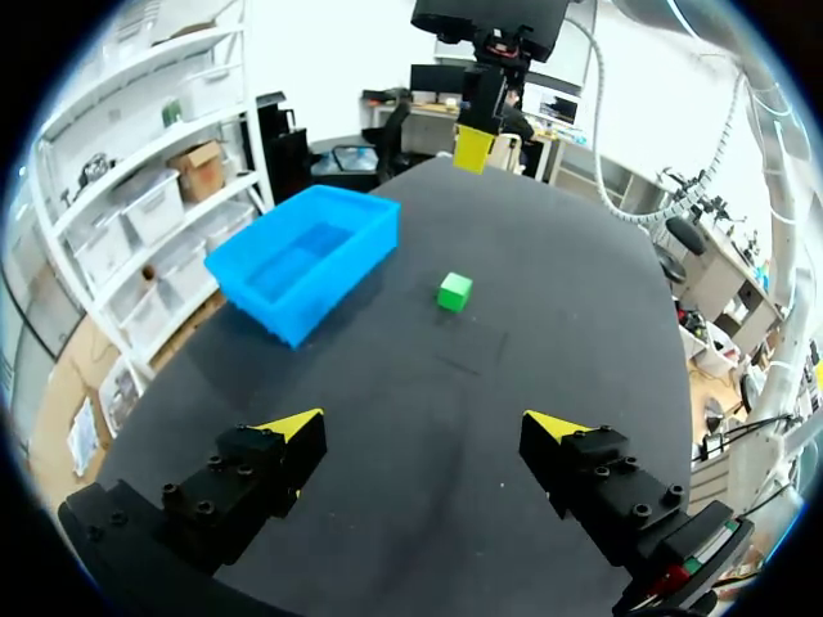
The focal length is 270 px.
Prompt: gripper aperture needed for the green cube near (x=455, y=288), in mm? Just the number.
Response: 35

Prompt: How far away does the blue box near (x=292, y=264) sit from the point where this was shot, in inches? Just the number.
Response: 14.0

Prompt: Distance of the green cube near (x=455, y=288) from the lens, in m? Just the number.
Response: 0.306

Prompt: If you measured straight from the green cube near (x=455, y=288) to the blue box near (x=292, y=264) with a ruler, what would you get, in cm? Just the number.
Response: 23.6

